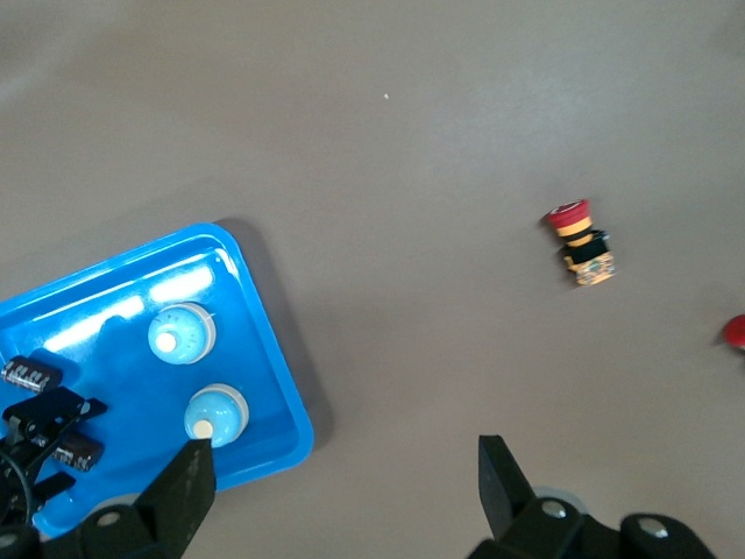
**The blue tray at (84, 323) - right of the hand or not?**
no

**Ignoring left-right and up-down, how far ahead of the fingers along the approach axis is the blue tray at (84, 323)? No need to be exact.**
32 centimetres

